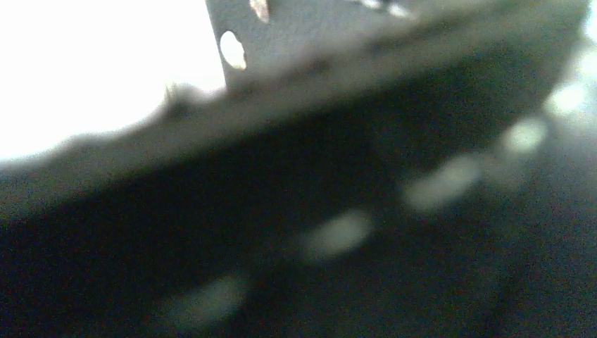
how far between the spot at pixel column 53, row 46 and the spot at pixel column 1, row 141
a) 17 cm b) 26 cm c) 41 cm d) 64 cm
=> a)
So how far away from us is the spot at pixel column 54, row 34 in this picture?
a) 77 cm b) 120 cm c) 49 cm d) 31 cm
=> c)
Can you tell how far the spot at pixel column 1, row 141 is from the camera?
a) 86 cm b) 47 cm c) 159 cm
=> b)
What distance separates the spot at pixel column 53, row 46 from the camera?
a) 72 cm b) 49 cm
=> b)
